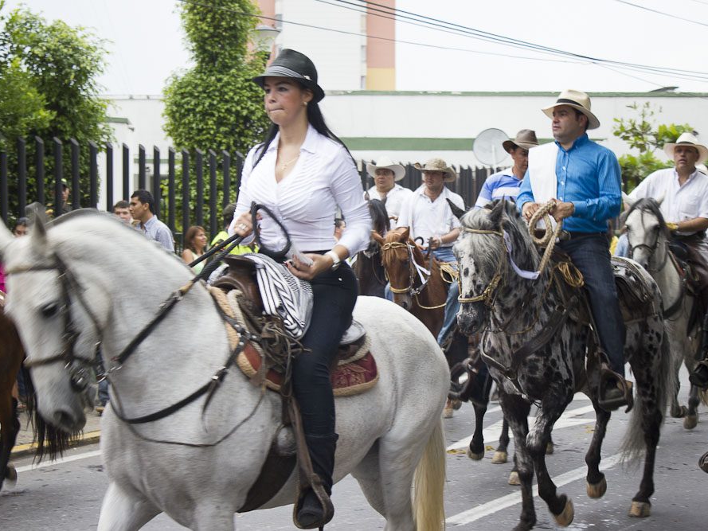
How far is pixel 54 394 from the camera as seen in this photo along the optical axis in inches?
127

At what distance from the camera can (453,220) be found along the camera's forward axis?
11250 millimetres

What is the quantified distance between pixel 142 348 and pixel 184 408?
27cm

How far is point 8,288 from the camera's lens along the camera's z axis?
321 centimetres

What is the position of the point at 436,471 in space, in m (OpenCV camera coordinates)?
(0.43, 1.09, 4.99)

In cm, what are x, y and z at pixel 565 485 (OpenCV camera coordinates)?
(160, 166, 710)

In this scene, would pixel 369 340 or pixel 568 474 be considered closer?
pixel 369 340

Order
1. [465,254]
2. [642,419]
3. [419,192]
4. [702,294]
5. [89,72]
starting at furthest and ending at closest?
1. [89,72]
2. [419,192]
3. [702,294]
4. [642,419]
5. [465,254]

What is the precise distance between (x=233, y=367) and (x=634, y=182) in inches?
824

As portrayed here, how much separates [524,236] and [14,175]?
25.3ft

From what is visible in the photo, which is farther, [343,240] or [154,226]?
[154,226]

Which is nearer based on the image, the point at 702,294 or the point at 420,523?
the point at 420,523

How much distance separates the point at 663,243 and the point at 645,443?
2.91m

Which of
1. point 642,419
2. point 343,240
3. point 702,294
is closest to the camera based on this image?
point 343,240

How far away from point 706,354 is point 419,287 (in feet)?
14.1

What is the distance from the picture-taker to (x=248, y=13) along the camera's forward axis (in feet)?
82.3

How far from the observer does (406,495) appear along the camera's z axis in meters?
4.60

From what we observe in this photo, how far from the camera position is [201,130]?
992 inches

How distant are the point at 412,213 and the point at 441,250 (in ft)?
1.92

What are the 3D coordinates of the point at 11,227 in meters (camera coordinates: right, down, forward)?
(-3.92, -0.44, 10.86)

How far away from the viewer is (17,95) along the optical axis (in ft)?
33.9

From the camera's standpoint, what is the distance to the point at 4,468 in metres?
6.86

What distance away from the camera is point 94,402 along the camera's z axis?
3.36 meters
